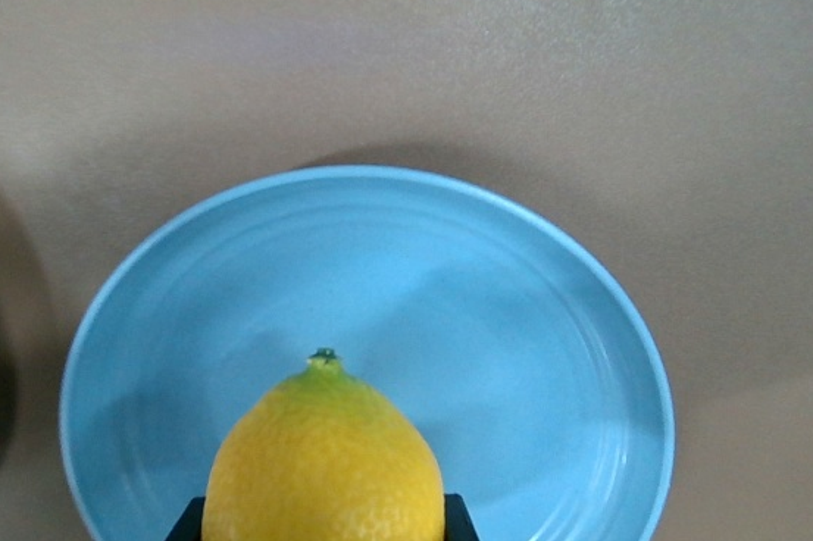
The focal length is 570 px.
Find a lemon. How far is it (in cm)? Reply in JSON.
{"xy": [324, 513], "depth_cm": 11.2}
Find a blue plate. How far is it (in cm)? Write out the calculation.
Pixel: (465, 306)
Opposite edges: (70, 351), (668, 393)
Span in pixels = sqrt((668 - 70)^2 + (393 - 351)^2) = 599 px
True span: about 18.0 cm
Depth = focal length * true span / span in pixels = 570 * 18.0 / 599 = 17.1 cm
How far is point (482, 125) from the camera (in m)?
0.17
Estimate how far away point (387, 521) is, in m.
0.12
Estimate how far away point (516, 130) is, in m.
0.17
